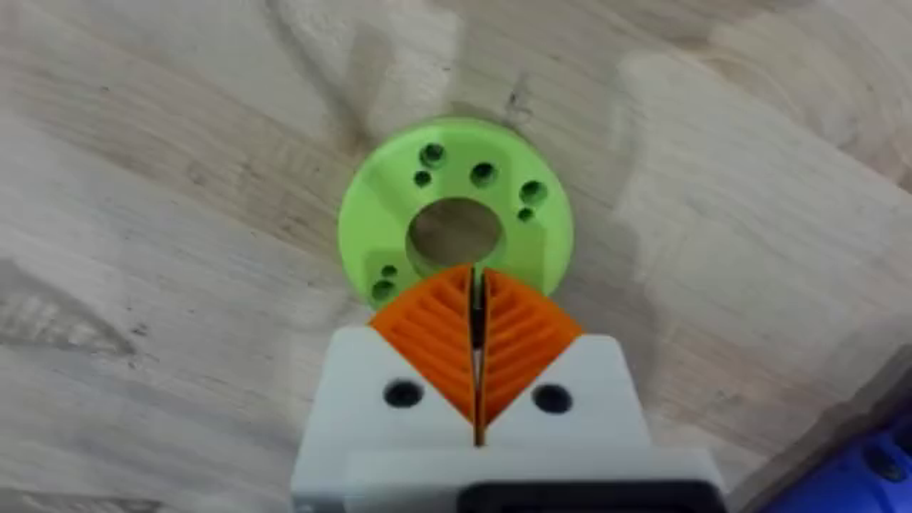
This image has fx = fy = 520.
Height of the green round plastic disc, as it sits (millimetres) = 20
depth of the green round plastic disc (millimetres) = 191
